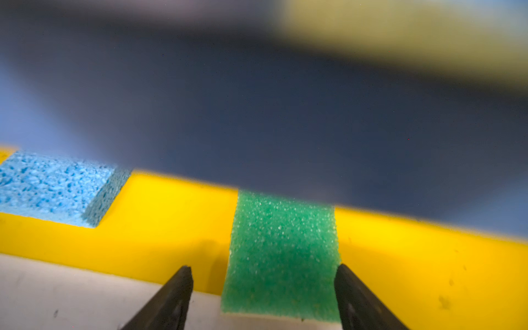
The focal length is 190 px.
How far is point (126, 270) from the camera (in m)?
0.11
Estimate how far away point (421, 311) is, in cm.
11.6
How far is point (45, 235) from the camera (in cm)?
11.8
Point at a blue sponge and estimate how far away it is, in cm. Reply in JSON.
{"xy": [51, 189], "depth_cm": 12.1}
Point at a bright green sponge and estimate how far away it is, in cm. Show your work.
Pixel: (282, 257)
Endpoints: (229, 251), (340, 262)
Apparent size = √((340 − 229)² + (262 − 251)²) = 112 px
Actual size ≈ 6.4 cm
Distance = focal length × actual size ÷ apparent size = 190 × 6.4 ÷ 112 = 10.9 cm
